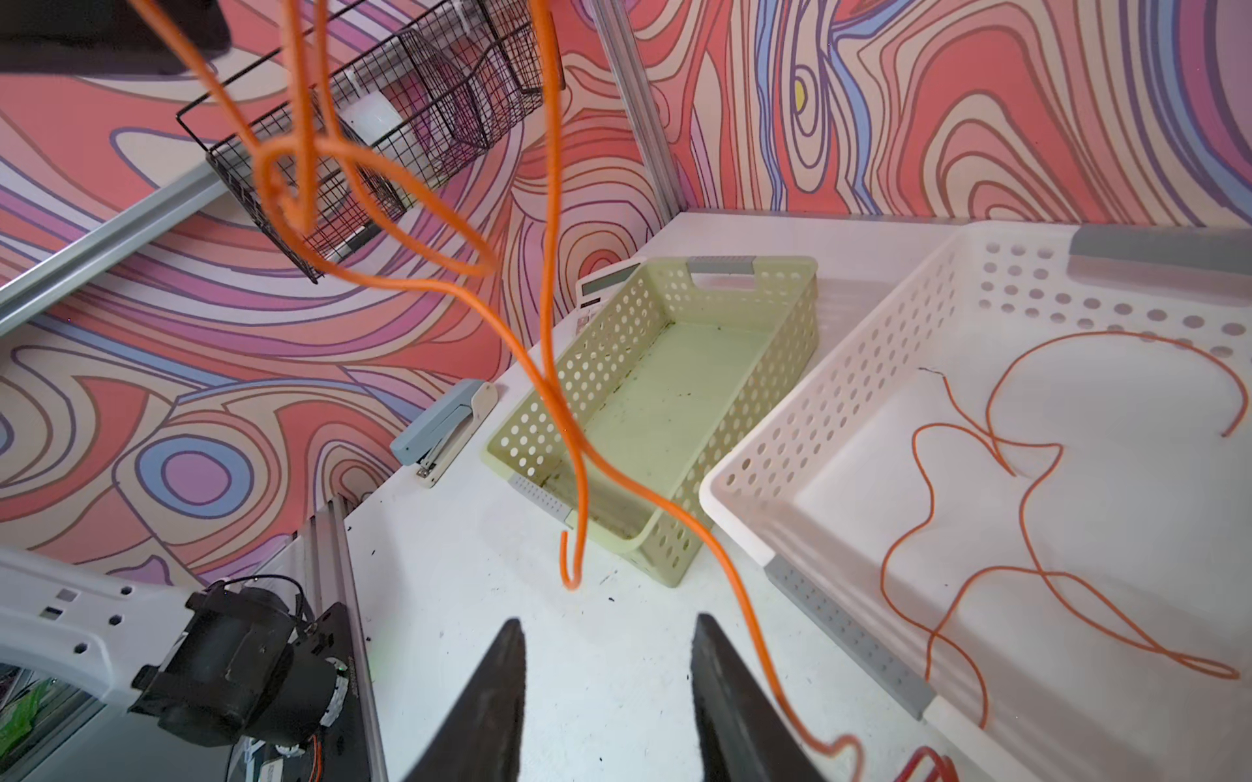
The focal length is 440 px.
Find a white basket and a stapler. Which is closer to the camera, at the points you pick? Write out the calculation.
White basket: at (797, 509), depth ≈ 32.8 cm
Stapler: at (437, 435), depth ≈ 56.5 cm
Comparison: 32.8 < 56.5
Closer to the camera: white basket
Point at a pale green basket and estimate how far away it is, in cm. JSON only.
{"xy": [688, 356], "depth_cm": 50.4}
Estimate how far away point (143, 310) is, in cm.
48.8
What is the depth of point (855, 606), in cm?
27.1
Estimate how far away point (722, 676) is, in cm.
7.3
